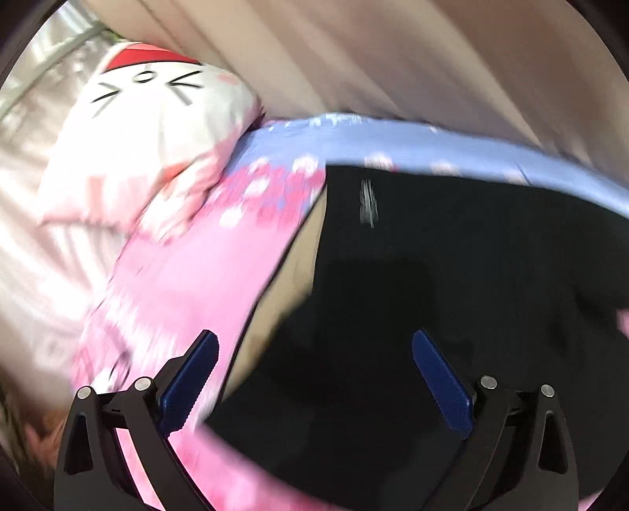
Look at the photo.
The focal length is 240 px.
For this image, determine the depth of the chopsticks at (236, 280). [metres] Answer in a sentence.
The camera can't see the chopsticks from here.
